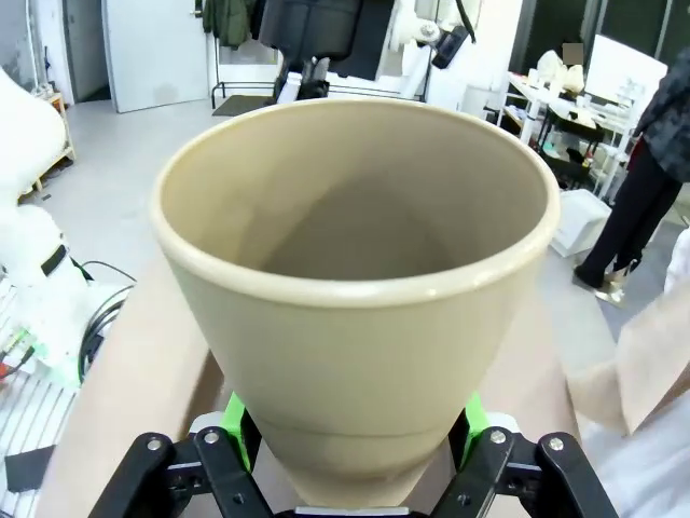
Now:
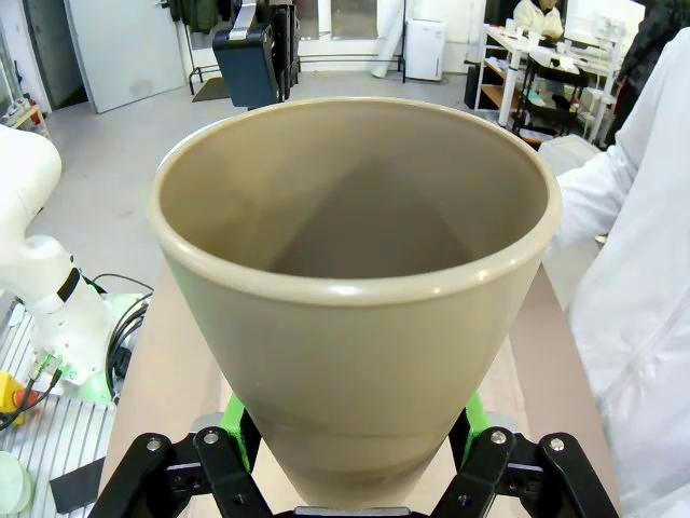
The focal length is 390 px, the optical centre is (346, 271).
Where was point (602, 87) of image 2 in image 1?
[616, 145]
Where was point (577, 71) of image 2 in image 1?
[594, 126]
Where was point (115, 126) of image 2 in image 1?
[133, 128]
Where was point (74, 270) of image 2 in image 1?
[62, 247]
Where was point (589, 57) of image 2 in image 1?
[607, 114]
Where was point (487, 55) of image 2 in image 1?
[507, 103]
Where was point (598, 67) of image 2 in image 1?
[615, 124]
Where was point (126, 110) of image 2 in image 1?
[146, 114]
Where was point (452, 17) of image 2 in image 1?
[476, 63]
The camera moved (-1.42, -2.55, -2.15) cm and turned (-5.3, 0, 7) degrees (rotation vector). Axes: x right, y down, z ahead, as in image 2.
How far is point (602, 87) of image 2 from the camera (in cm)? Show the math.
Match in image 1: (616, 145)
Lens distortion: too large to triangulate
Depth ~ 216.3 cm
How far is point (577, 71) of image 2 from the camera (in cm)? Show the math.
Match in image 1: (594, 126)
Lens distortion: too large to triangulate
Depth ~ 187.6 cm
